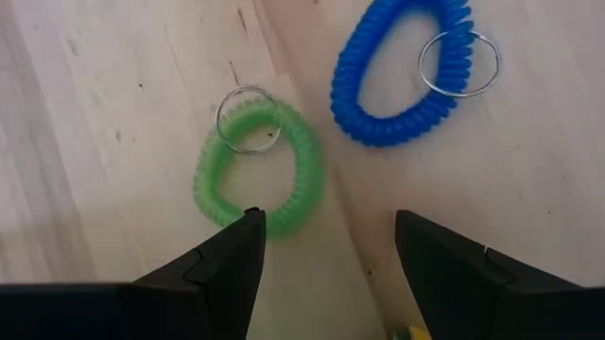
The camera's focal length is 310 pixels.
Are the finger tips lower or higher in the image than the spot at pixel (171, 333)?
Higher
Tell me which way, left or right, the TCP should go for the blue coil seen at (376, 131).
Right
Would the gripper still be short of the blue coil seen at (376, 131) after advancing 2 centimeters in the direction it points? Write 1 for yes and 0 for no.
0
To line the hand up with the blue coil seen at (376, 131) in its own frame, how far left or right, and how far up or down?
Right: 1.5 centimeters, then up: 3.2 centimeters
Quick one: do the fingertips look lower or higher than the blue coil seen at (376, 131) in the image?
Lower
